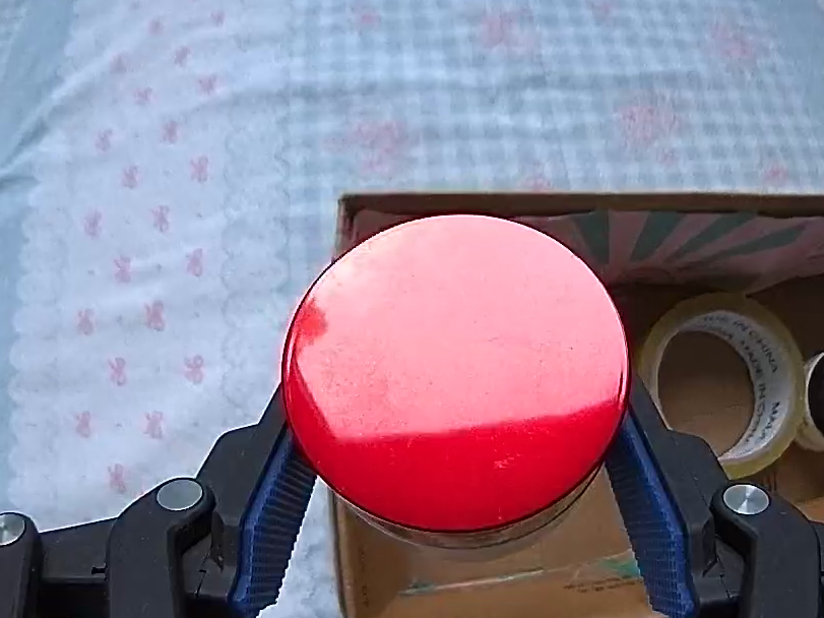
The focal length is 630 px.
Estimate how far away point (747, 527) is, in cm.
7.0
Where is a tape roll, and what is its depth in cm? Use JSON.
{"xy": [772, 361], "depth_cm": 29.6}
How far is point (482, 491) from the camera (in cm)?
8.4
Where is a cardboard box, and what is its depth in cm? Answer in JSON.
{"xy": [564, 585], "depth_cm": 23.0}
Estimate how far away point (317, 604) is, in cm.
26.1
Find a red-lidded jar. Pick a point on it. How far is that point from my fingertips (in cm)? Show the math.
Where the fingertips would meet: at (465, 384), depth ≈ 13.1 cm
Red-lidded jar: at (456, 357), depth ≈ 9.3 cm
Ahead = object depth − fingertip depth = 9.3 − 13.1 = -3.8 cm
Right of the fingertips ≈ -0.1 cm
Down from the fingertips ≈ -1.4 cm
Distance = √(ahead² + right² + down²) = √((-3.8)² + (-0.1)² + (-1.4)²) = 4.1 cm
